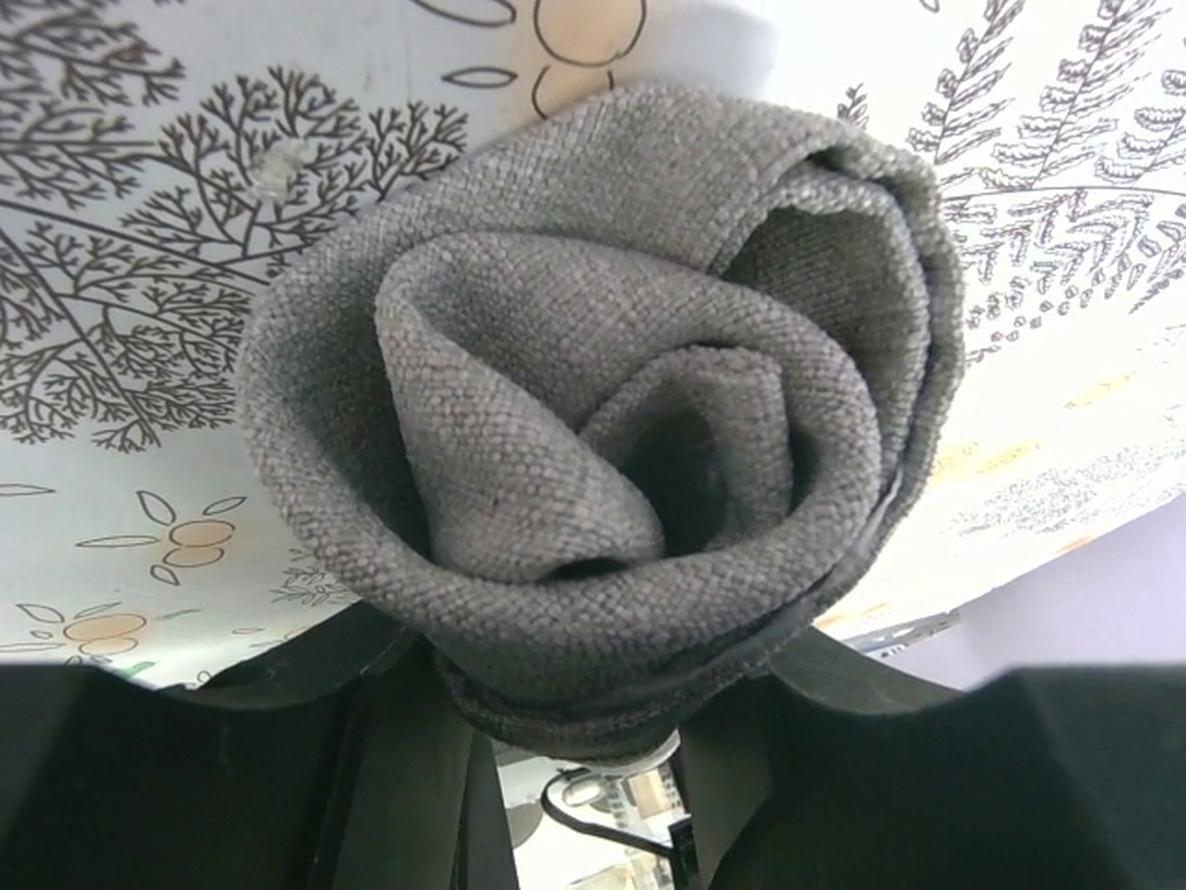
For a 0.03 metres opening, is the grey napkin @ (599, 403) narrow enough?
No
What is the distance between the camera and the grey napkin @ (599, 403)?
About 7.4 centimetres
